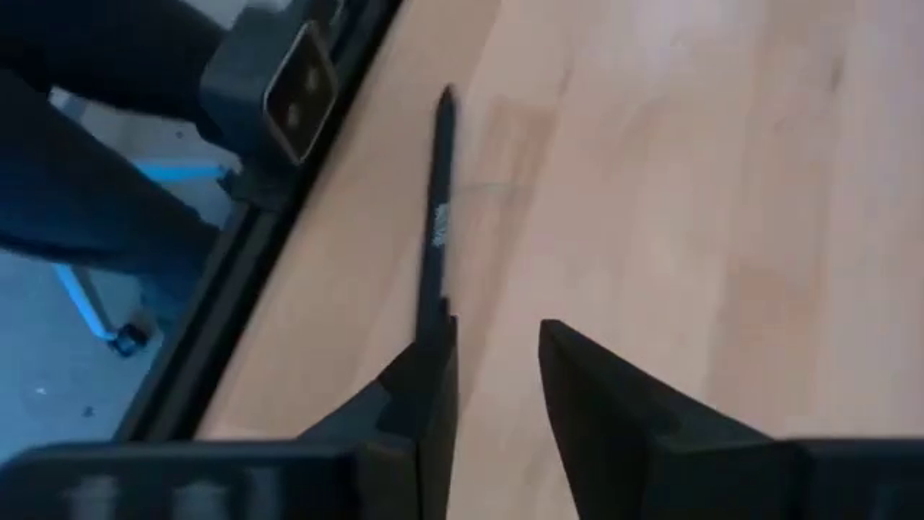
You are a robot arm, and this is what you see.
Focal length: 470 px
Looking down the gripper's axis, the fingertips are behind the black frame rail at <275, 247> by 10 cm.
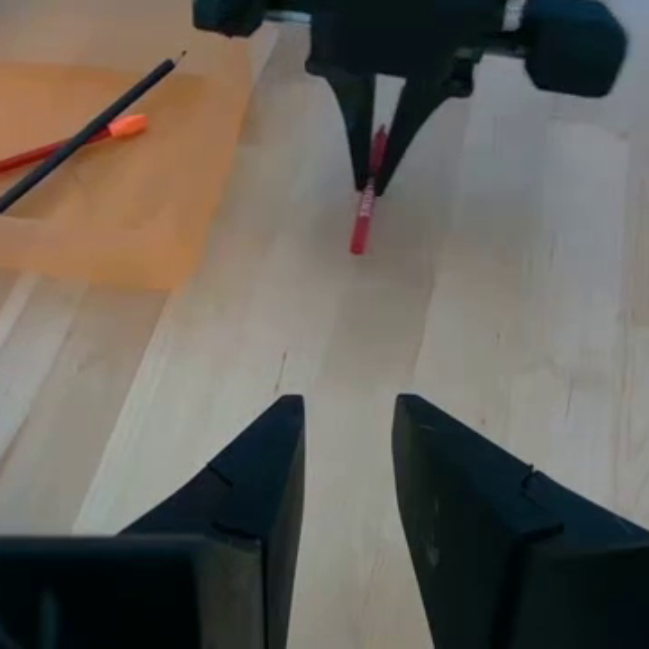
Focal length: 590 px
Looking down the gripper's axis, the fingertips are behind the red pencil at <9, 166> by 29 cm.
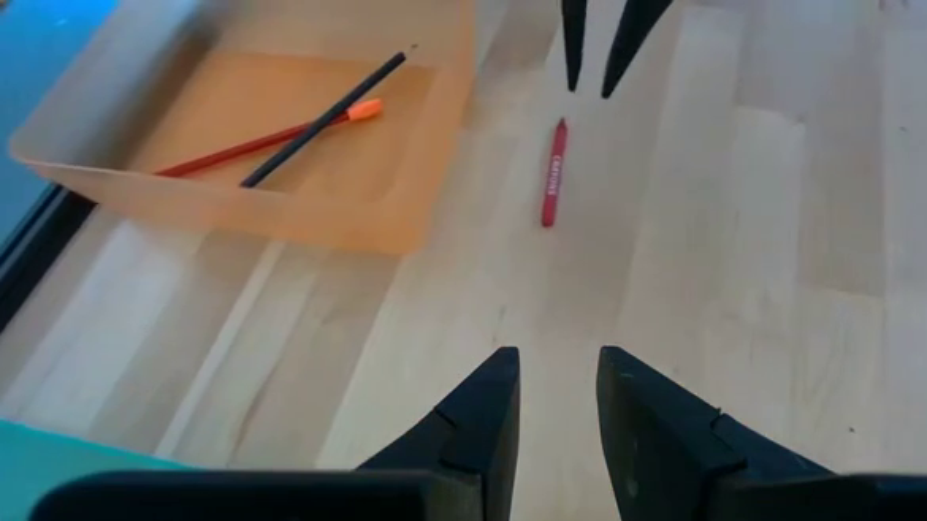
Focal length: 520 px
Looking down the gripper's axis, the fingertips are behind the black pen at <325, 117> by 30 cm.
